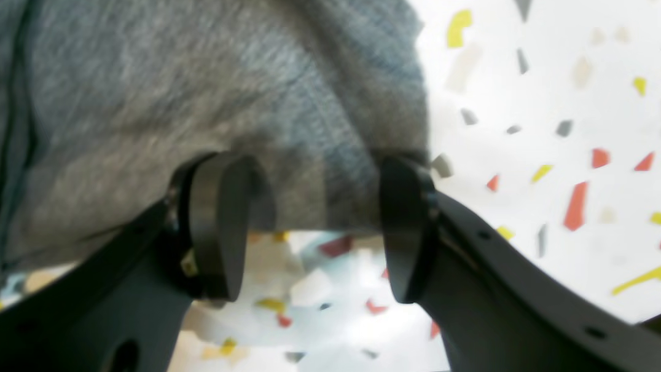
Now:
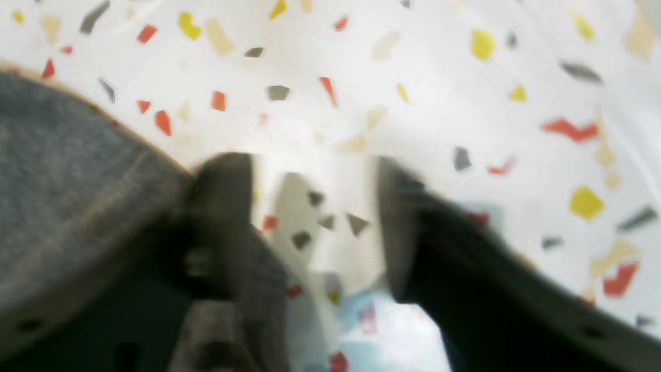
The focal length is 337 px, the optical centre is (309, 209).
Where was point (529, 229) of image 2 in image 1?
out of view
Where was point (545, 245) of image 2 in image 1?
out of view
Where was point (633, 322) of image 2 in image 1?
out of view
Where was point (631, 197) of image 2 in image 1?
out of view
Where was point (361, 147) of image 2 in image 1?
out of view
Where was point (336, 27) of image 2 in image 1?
out of view
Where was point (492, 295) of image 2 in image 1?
on the gripper
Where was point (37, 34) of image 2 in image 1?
out of view
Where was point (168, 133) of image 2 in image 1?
out of view
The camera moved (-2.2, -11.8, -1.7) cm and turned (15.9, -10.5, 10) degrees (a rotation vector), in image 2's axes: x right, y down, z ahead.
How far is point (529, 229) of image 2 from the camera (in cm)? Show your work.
In image 1: out of view, so can't triangulate
Depth ~ 13.5 cm
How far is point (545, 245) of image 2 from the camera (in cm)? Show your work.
In image 1: out of view, so can't triangulate
Depth ~ 13.5 cm
